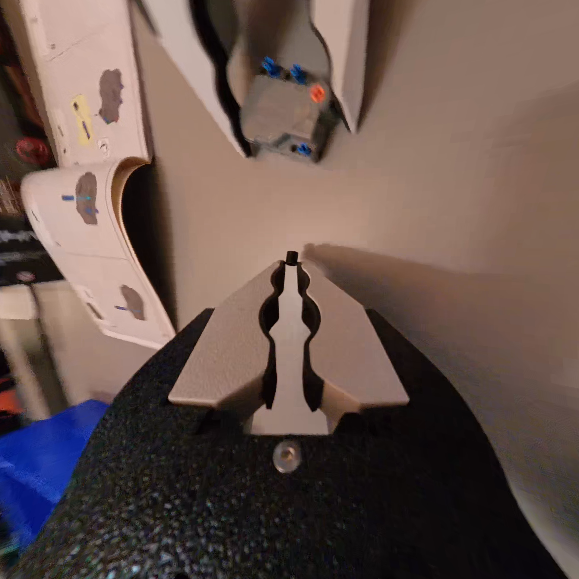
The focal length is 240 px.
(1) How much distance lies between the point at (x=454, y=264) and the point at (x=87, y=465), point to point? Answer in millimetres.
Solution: ~164 millimetres
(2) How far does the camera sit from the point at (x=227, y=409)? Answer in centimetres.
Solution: Somewhere near 6.4 centimetres.
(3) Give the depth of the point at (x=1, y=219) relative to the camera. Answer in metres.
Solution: It's roughly 0.213 metres from the lens.
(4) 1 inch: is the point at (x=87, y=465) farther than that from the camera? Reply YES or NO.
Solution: YES
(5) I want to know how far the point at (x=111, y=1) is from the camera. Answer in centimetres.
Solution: The point at (x=111, y=1) sits about 17.9 centimetres away.
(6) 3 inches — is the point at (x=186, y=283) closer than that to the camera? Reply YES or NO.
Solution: NO
